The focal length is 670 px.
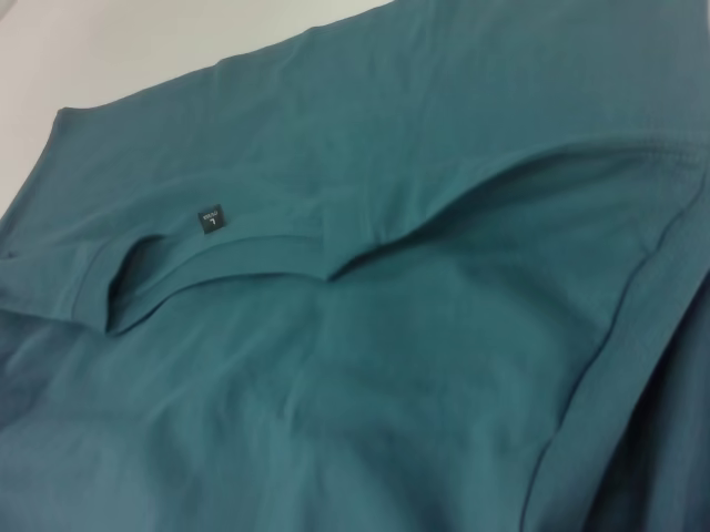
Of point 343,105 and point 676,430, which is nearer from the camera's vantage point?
point 676,430

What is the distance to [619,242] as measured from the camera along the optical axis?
280 millimetres

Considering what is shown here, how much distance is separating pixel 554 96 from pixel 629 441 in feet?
0.632

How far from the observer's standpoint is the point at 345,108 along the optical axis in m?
0.438

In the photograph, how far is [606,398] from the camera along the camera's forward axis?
0.788ft

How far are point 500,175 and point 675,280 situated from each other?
0.102 m

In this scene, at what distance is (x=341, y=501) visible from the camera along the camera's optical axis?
26.0 centimetres

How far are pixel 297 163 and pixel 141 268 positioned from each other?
0.390 ft

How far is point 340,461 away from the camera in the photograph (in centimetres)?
27.2

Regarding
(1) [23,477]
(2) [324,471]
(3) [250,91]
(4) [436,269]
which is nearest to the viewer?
(2) [324,471]

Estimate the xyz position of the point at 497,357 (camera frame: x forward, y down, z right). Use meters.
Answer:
(0.267, 0.035, 0.054)

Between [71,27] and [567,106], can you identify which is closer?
[567,106]

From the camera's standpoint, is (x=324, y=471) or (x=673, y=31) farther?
(x=673, y=31)

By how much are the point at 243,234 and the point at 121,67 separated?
350 millimetres

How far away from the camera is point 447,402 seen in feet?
0.870

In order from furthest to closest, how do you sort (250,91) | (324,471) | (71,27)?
1. (71,27)
2. (250,91)
3. (324,471)

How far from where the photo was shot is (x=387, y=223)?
1.146 ft

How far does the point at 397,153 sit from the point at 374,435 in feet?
0.573

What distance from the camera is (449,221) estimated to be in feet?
1.074

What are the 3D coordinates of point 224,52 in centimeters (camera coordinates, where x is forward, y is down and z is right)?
(57.5, -18.4, -11.6)

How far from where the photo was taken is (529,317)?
271 mm

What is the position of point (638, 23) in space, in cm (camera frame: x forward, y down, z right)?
(36.2, -13.1, 14.8)

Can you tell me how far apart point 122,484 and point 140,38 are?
19.95 inches
